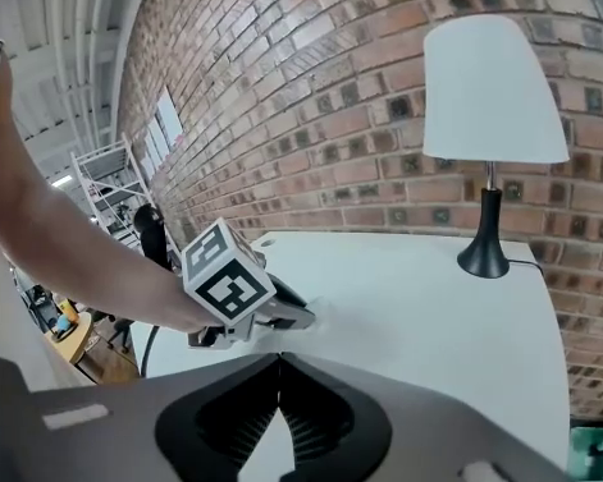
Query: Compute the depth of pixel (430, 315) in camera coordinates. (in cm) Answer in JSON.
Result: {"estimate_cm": 23.5}
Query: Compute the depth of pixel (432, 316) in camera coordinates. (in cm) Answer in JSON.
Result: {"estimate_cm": 23.2}
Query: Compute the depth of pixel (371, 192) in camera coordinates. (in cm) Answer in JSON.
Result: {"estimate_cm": 47.4}
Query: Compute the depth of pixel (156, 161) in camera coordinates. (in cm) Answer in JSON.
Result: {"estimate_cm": 126.4}
